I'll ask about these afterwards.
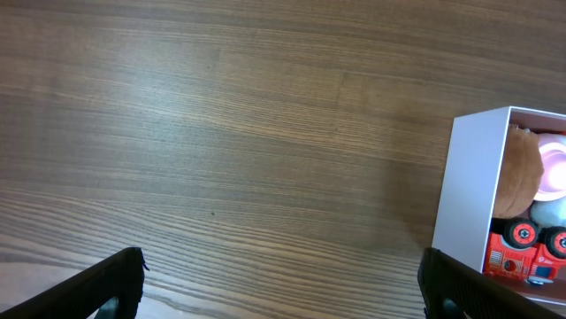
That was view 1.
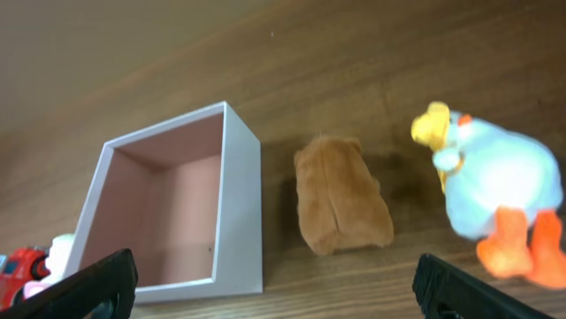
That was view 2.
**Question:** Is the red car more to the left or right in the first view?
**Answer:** Right.

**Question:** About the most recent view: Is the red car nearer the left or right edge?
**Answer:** Left.

